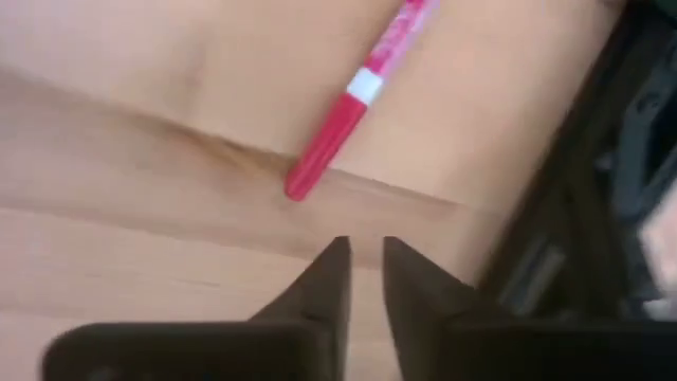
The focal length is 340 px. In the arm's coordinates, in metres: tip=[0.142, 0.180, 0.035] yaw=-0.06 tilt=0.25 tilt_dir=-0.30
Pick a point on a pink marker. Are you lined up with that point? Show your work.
Pink marker: at (363, 89)
Spot straight below the gripper: (333, 192)
Error right in the image ≈ 0.010 m
Error up in the image ≈ 0.045 m
Image right, in the arm's axes = (cos(yaw), sin(yaw)) = (cos(-0.06), sin(-0.06)) = (0.998, -0.060)
Image up, in the arm's axes = (-sin(yaw), cos(yaw)) = (0.060, 0.998)
Move = error right × image right + error up × image up = 0.010 × (0.998, -0.060) + 0.045 × (0.060, 0.998) = (0.013, 0.044) m
New position = tip + move = (0.142, 0.180) + (0.013, 0.044) = (0.155, 0.224) m
Length of the move = √(0.013² + 0.044²) = 0.046 m
Lined up (within 0.02 m)? 0.046 ≥ 0.02, so no
